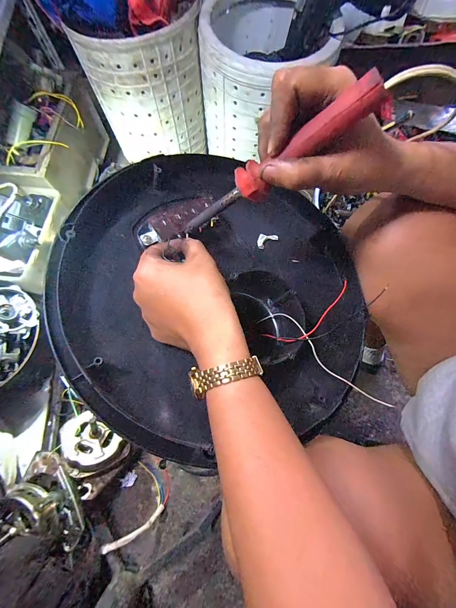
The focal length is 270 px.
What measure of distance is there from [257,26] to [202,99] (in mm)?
200

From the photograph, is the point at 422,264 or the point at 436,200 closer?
the point at 436,200

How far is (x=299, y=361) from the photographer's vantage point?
30.6 centimetres

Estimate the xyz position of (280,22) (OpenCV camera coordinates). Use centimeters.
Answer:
(12.0, -64.2, 61.1)

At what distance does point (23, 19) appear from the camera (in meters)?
0.585

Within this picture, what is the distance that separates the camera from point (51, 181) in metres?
0.586

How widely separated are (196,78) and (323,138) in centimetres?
58.2

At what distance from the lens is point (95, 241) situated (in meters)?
0.269

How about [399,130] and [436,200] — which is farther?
[399,130]

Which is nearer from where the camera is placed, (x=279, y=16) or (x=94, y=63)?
(x=94, y=63)

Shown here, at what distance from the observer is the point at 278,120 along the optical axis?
0.176 metres

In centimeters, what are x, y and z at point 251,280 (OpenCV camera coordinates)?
(2.9, -2.9, 33.5)

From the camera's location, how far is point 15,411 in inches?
21.61

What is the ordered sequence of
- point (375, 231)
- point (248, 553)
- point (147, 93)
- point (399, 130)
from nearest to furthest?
1. point (248, 553)
2. point (375, 231)
3. point (147, 93)
4. point (399, 130)

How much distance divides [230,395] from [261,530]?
0.234 ft

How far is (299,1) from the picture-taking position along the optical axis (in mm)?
504

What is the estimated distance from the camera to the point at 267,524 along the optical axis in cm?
14.6

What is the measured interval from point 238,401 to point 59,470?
0.505 metres

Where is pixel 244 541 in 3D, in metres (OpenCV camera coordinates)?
(0.009, 0.129, 0.145)

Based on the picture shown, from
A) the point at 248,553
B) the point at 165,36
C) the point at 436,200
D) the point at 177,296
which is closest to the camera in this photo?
the point at 248,553

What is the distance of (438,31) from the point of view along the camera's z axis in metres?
0.708

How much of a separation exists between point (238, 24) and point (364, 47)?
1.059ft

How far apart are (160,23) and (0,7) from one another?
0.317m
